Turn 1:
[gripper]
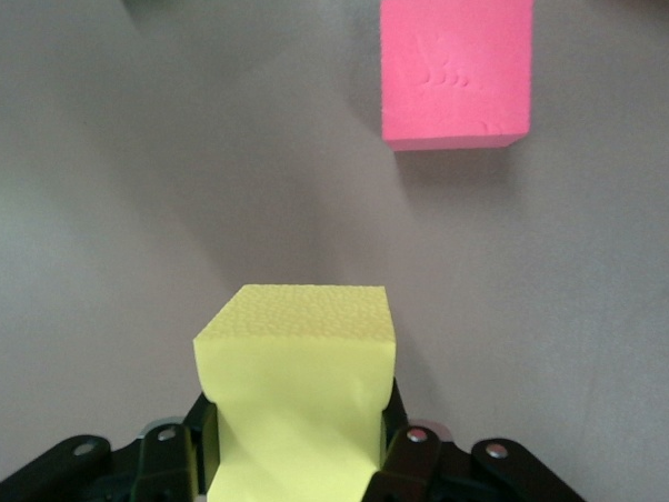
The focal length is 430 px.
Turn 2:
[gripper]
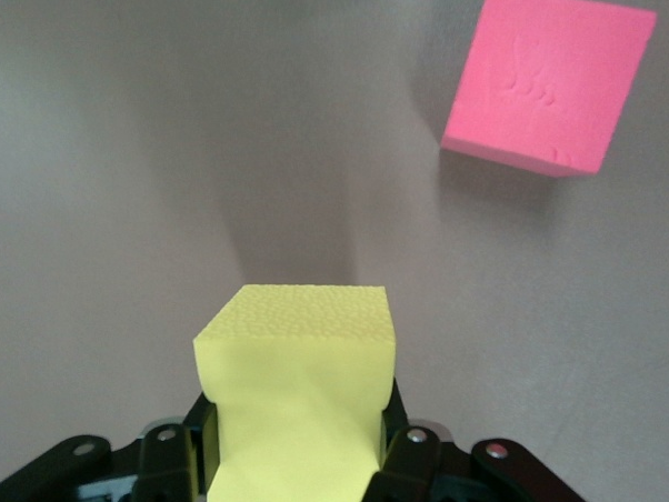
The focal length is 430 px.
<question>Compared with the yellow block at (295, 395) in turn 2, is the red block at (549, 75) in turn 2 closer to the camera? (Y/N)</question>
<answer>N</answer>
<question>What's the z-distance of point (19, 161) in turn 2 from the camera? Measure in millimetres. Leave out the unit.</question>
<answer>289</answer>
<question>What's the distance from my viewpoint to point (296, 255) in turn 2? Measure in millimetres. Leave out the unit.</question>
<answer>259</answer>
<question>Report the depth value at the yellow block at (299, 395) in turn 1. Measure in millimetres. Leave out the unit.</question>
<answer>132</answer>
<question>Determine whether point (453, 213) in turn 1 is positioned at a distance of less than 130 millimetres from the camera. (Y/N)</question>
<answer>N</answer>
